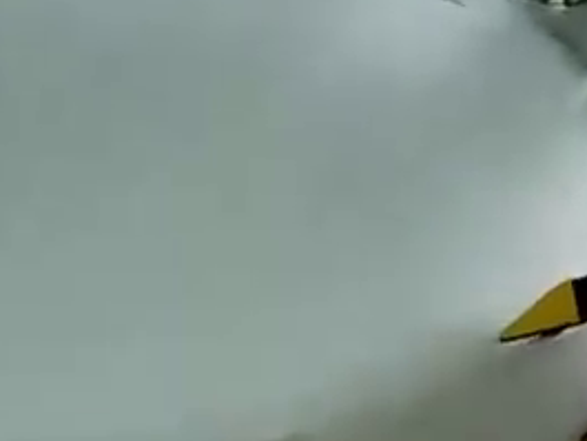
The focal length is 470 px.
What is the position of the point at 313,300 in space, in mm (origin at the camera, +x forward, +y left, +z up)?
(172, -7, -29)

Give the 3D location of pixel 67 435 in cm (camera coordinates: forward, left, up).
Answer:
(11.1, 6.6, -5.7)

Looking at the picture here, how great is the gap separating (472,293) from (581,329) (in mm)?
103

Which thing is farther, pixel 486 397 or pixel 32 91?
pixel 486 397

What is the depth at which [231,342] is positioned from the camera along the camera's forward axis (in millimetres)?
148

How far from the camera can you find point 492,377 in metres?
0.192

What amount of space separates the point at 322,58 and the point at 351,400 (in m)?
0.187

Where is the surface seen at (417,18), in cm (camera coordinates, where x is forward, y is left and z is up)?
(36.0, -9.9, 17.3)

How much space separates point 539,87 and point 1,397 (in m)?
0.513

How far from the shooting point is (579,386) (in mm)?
219

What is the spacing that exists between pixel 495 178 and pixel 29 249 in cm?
26.3

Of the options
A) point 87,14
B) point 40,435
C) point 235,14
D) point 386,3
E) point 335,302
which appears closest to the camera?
point 40,435

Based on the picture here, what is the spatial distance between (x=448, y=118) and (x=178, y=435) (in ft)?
0.824

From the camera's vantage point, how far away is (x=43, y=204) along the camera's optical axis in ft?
0.468

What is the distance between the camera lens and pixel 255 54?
0.233 m

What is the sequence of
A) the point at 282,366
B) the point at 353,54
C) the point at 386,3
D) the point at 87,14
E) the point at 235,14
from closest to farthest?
the point at 282,366 → the point at 87,14 → the point at 235,14 → the point at 353,54 → the point at 386,3

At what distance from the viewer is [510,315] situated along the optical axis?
221 mm

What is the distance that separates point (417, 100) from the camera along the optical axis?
0.283m

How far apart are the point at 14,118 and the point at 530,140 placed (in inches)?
14.04

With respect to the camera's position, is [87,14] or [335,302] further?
[87,14]

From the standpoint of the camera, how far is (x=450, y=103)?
0.306 meters

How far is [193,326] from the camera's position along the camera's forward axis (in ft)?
0.478
